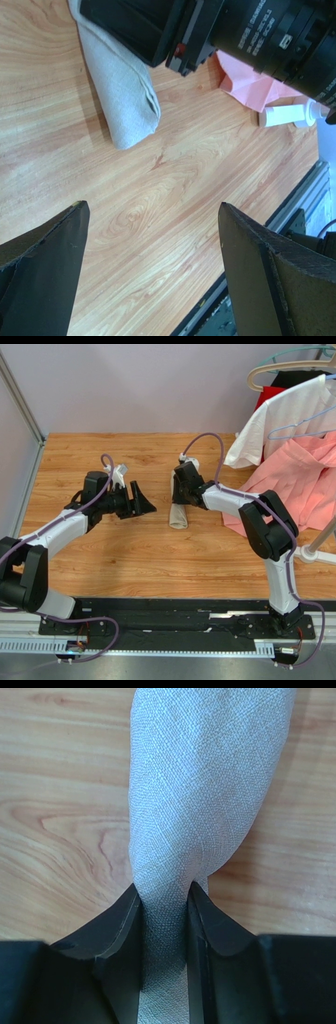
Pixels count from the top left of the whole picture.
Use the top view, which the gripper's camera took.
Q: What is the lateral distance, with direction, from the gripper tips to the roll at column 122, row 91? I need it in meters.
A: 0.027m left.
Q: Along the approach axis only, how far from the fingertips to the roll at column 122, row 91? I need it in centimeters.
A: 12.5cm.
